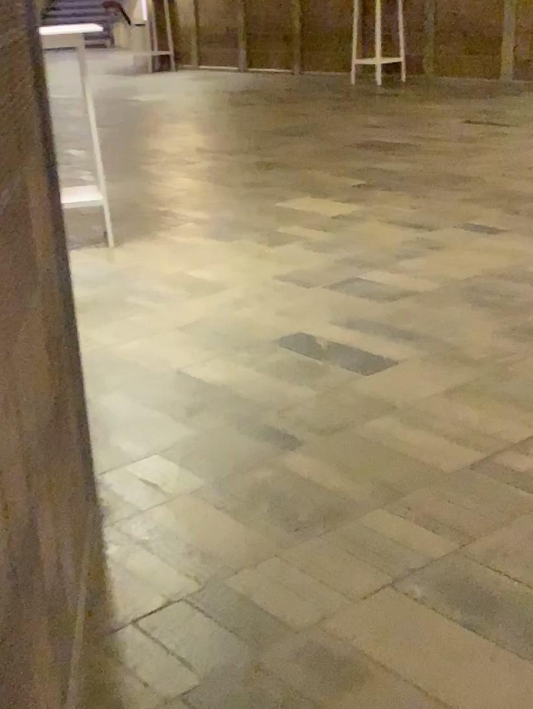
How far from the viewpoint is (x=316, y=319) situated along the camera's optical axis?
14.9 ft

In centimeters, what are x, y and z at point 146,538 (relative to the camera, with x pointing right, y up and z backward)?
(-34, -51, -284)

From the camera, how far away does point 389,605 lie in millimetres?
2486

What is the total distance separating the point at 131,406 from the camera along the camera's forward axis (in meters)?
3.71

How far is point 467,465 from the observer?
3.19 metres

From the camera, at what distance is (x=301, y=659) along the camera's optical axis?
2.29 m

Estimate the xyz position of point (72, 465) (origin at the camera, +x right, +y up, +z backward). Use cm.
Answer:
(-44, -25, -232)

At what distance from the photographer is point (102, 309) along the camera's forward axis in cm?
483

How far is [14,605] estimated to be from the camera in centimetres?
169

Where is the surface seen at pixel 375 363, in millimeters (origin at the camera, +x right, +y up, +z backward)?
(420, -36, -4036)

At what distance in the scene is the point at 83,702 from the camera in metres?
2.17

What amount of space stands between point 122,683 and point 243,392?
1.70 meters

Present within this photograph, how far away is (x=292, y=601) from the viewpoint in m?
2.52
